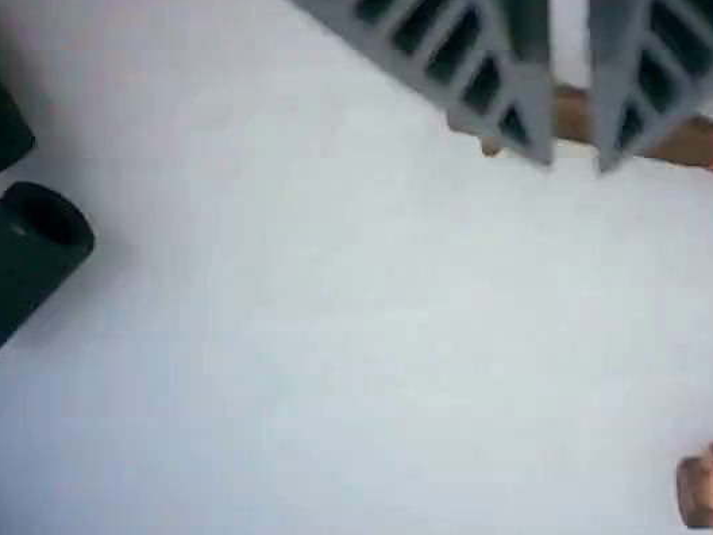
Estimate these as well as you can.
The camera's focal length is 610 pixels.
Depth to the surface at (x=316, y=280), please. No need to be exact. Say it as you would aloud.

Nine inches

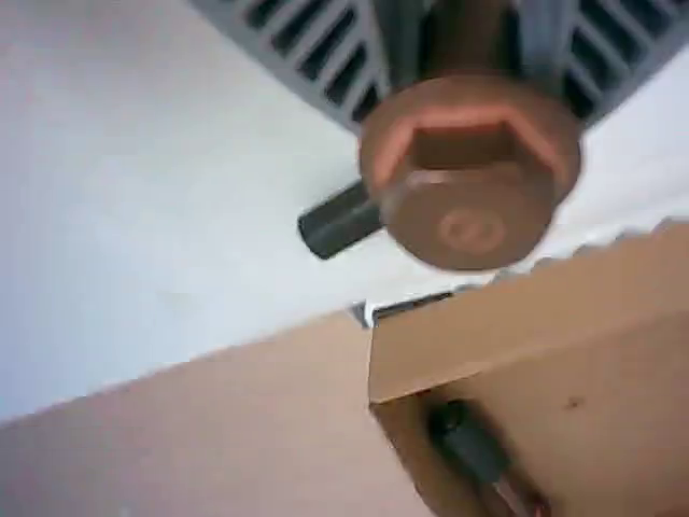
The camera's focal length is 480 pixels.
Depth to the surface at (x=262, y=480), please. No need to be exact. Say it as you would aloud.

Eleven inches

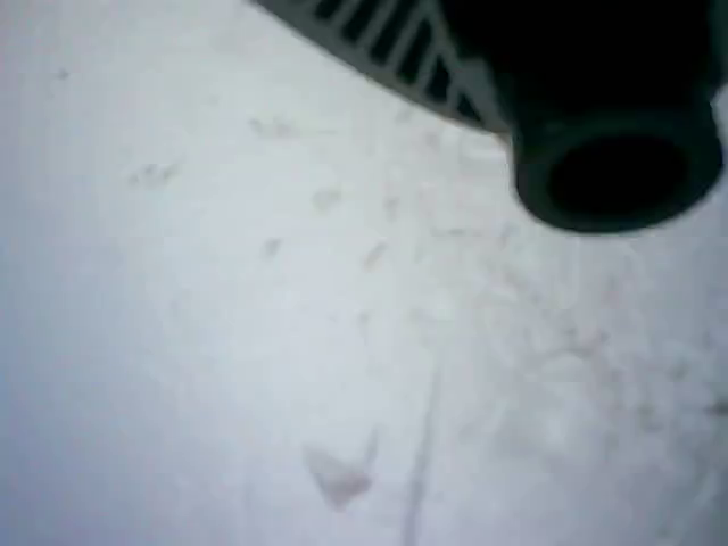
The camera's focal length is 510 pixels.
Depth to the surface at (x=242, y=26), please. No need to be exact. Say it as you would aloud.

Six inches

